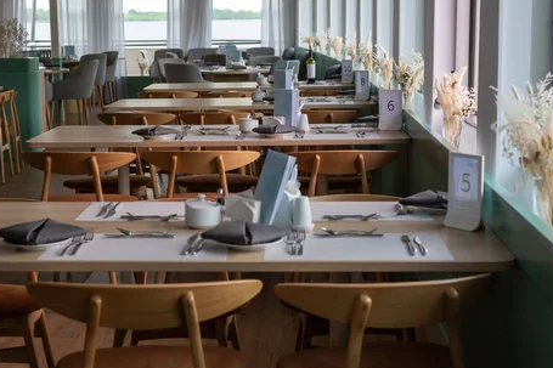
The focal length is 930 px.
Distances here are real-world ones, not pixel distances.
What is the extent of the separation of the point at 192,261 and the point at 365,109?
16.6ft

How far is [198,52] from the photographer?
1725cm

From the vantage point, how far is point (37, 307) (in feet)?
9.93

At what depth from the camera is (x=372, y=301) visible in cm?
216

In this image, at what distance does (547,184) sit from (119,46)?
54.1 feet

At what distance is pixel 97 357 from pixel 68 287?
0.47 meters

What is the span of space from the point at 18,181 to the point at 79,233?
5777 mm

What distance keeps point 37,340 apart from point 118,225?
131cm

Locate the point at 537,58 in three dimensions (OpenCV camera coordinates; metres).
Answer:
(0.99, -0.47, 3.52)

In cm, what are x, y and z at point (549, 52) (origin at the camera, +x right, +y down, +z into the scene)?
(103, -49, 352)

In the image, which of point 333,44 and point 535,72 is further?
point 333,44

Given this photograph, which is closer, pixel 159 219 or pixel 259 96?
pixel 159 219

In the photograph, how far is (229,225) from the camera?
9.10 feet

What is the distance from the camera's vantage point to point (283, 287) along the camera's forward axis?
7.19 ft

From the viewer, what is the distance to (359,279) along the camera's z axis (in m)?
4.60

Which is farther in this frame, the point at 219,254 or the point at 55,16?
the point at 55,16

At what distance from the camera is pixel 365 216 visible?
3127 millimetres

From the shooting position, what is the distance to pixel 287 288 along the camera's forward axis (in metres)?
2.18

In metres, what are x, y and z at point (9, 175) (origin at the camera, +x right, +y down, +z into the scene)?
(-2.49, -0.08, 8.70)

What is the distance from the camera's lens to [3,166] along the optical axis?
8.27 m

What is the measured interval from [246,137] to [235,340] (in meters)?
2.06

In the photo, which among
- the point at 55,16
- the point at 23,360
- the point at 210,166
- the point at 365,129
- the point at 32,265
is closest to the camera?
the point at 32,265

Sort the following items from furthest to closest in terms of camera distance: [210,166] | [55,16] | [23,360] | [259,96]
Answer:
1. [55,16]
2. [259,96]
3. [210,166]
4. [23,360]
